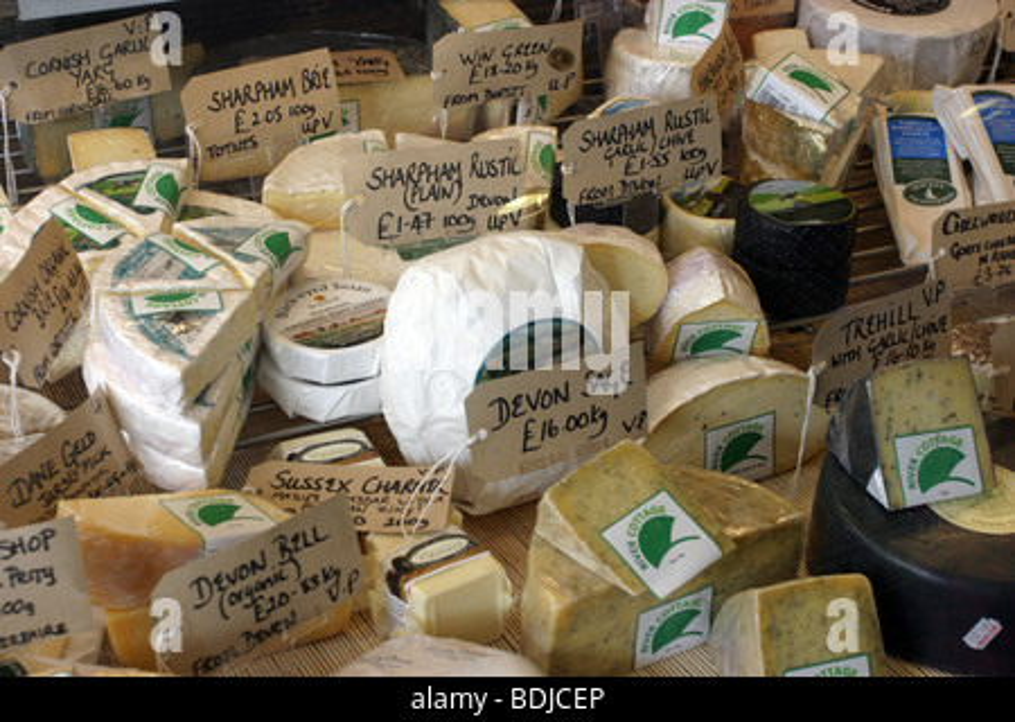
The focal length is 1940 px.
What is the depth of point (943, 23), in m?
1.488
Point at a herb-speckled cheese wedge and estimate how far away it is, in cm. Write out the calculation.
Location: (648, 621)
Opposite edges: (522, 648), (804, 515)
Apparent size = sqrt((804 - 522)^2 + (648 - 515)^2) = 312 px
Real size ≈ 16.6 cm
Depth = focal length * real size / apparent size = 1940 * 16.6 / 312 = 103.2 cm
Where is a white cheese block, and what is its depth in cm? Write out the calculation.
Location: (474, 339)
Opposite edges: (409, 461), (540, 233)
Apparent size = sqrt((540 - 409)^2 + (461 - 233)^2) = 263 px
Real size ≈ 15.1 cm
Depth = focal length * real size / apparent size = 1940 * 15.1 / 263 = 111.4 cm
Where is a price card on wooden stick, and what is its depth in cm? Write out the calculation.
Location: (258, 592)
Opposite edges: (156, 650), (355, 535)
Apparent size = sqrt((355 - 156)^2 + (650 - 535)^2) = 230 px
Real size ≈ 11.9 cm
Depth = focal length * real size / apparent size = 1940 * 11.9 / 230 = 100.4 cm
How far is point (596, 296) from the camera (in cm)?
113.7
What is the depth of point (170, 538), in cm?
101.1
